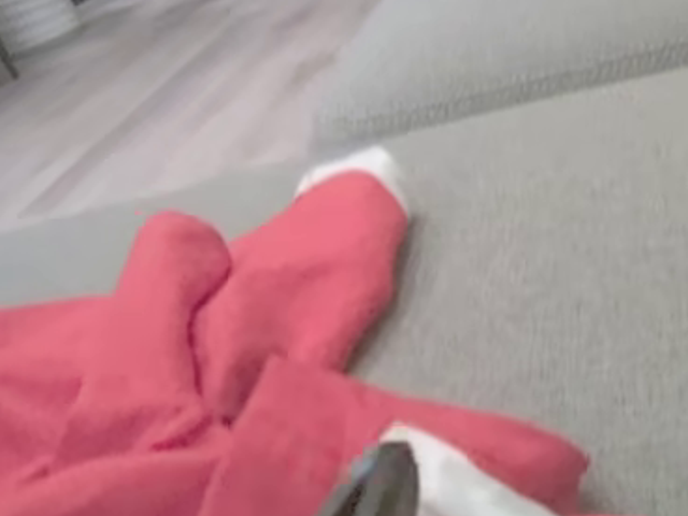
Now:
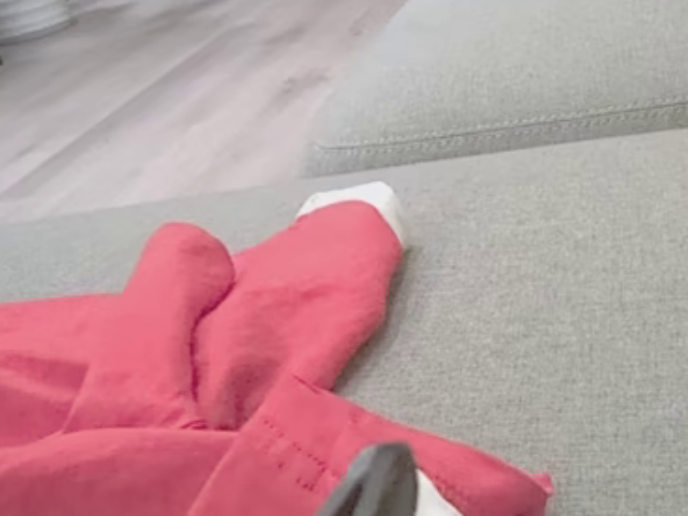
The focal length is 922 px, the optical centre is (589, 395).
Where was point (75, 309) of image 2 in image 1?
[68, 312]
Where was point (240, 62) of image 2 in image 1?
[249, 51]
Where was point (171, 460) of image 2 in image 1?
[163, 468]
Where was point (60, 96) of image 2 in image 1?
[77, 103]
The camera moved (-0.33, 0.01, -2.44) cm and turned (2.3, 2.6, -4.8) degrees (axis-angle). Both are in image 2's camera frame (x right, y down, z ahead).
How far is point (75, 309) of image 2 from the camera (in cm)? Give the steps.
In image 1: (68, 312)
Lens distortion: small
Without the rotation = (68, 312) rotated by (-2.3, -2.6, 4.8) degrees = (21, 301)
Disparity in x = 21 - 75 = -54 px
Pixels from centre = 21 - 589 = -568 px
Depth = (focal length · move right - pixels from centre · move ahead) / disparity = (922 · (-0.33) - (-568) · (-2.44)) / (-54) = (-304.26 - 1385.92) / (-54) = -1690.18 / (-54) = 31.3 cm
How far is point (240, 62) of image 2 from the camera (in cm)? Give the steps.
In image 1: (249, 51)
Lens distortion: small
Without the rotation = (249, 51) rotated by (-2.3, -2.6, 4.8) degrees = (235, 58)
Disparity in x = 235 - 240 = -5 px, too small to triangulate
Estimated depth ≈ 229.6 cm
